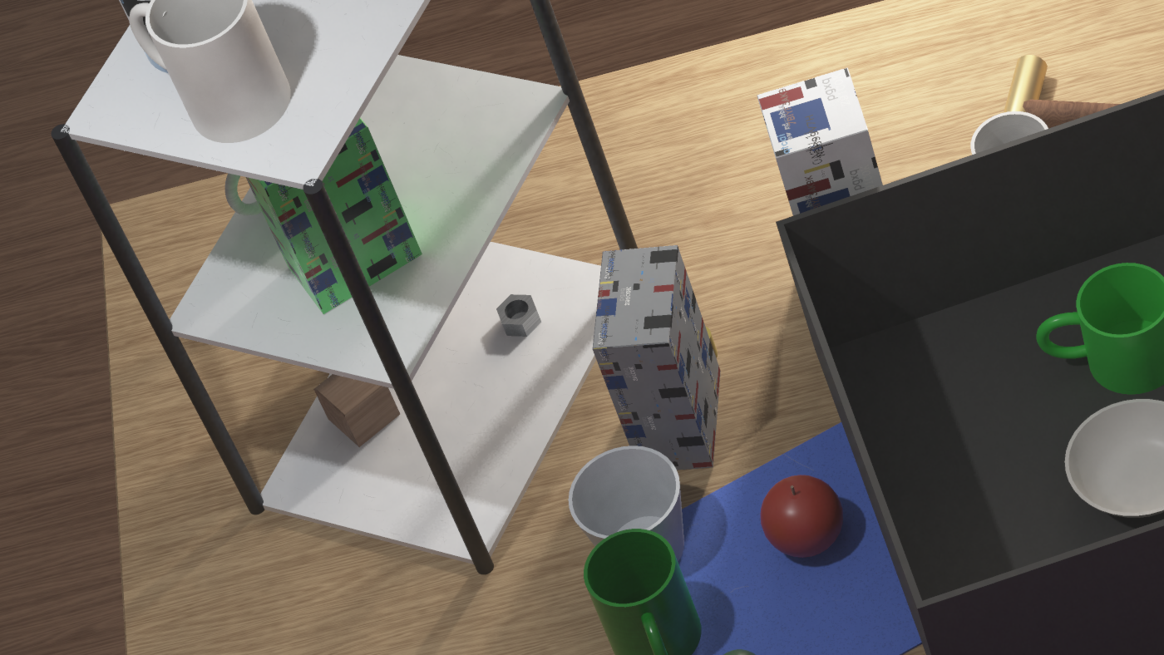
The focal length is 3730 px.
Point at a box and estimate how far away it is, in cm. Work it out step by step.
Position in the image: (657, 355)
Edge pixels: (619, 250), (693, 468)
Apparent size = √((693 - 619)² + (468 - 250)²) = 230 px
Actual size ≈ 19.6 cm
Depth = focal length · actual size / apparent size = 3730 · 19.6 / 230 = 317.9 cm
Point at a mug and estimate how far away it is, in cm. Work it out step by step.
Position in the image: (1117, 328)
Edge pixels: (1099, 270), (1099, 382)
Apparent size = 382 - 270 = 112 px
Actual size ≈ 9.1 cm
Depth = focal length · actual size / apparent size = 3730 · 9.1 / 112 = 303.1 cm
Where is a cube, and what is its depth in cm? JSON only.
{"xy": [357, 406], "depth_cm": 312.2}
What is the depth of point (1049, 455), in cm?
298.4
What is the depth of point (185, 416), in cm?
322.9
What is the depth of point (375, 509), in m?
3.11
